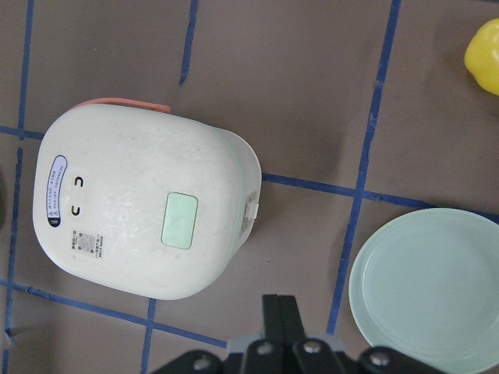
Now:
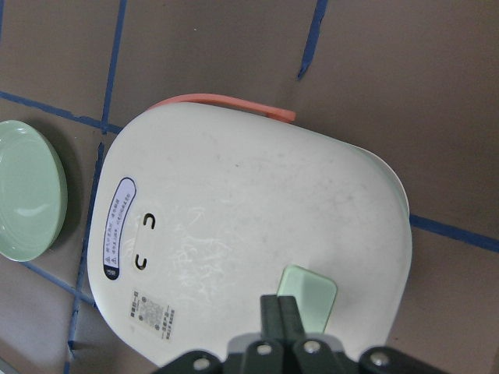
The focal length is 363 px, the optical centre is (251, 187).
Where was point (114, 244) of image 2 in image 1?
[54, 201]
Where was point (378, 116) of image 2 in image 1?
[237, 108]
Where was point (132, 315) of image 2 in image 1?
[73, 247]
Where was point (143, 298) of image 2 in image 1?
[80, 234]
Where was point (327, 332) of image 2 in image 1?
[195, 227]
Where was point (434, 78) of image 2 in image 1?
[269, 80]
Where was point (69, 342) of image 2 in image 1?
[7, 330]
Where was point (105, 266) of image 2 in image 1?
[49, 219]
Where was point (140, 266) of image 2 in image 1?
[75, 212]
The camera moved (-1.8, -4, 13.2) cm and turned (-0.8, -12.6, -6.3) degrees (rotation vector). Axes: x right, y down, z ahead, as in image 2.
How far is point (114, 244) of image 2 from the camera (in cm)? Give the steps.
Match in image 1: (54, 201)
Lens distortion: small
With the camera's turn undone = (54, 201) rotated by (0.8, 12.6, 6.3) degrees = (148, 179)
Disparity in y = 179 - 244 = -65 px
Pixels from centre = 179 - 187 = -8 px
Depth = (focal length * move down - pixels from centre * move ahead) / disparity = (363 * (-4) - (-8) * 13.2) / (-65) = (-1452 - (-105.6)) / (-65) = -1346.4 / (-65) = 20.7 cm
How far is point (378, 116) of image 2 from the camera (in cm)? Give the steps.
Match in image 1: (237, 108)
Lens distortion: small
With the camera's turn undone = (237, 108) rotated by (0.8, 12.6, 6.3) degrees = (327, 105)
Disparity in x = 327 - 378 = -51 px
Pixels from centre = 327 - 251 = 76 px
Depth = (focal length * move right - pixels from centre * move ahead) / disparity = (363 * (-1.8) - 76 * 13.2) / (-51) = (-653.4 - 1003.2) / (-51) = -1656.6 / (-51) = 32.5 cm
